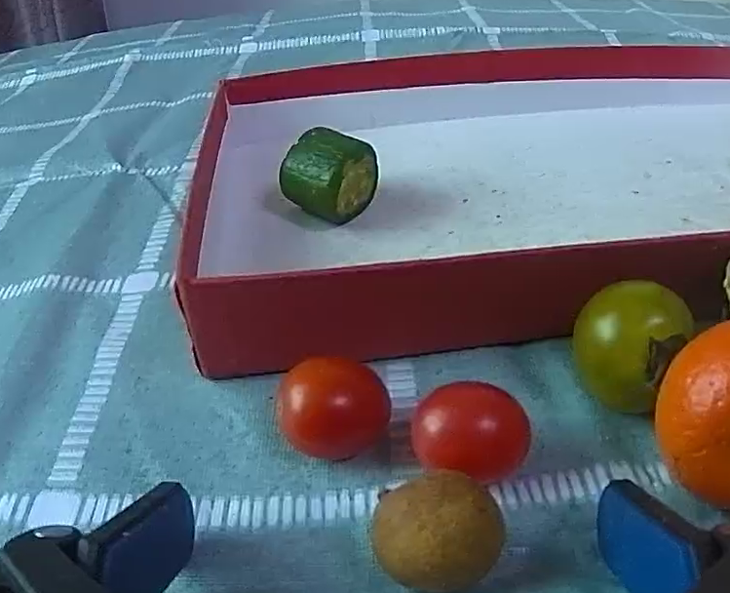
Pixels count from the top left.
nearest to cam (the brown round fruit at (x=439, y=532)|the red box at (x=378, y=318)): The brown round fruit.
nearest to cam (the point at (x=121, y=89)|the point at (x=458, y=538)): The point at (x=458, y=538).
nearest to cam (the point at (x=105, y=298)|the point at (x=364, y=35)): The point at (x=105, y=298).
